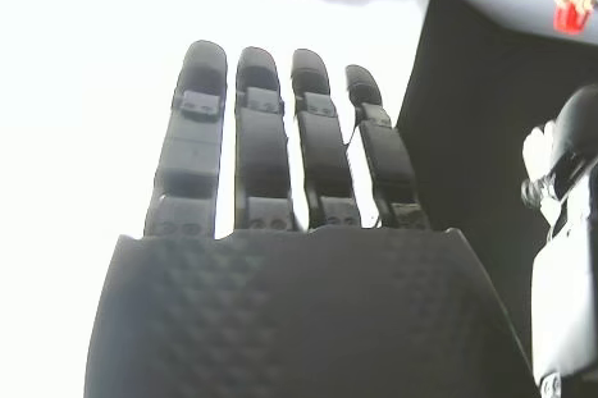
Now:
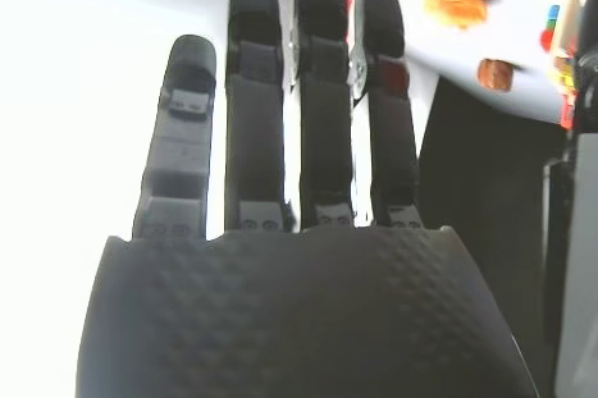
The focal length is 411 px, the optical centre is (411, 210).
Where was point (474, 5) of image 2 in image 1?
out of view
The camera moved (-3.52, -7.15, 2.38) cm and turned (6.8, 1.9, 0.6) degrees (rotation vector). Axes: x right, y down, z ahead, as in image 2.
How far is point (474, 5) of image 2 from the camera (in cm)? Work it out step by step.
Same point in image 1: out of view, so can't triangulate
Depth: about 30.7 cm
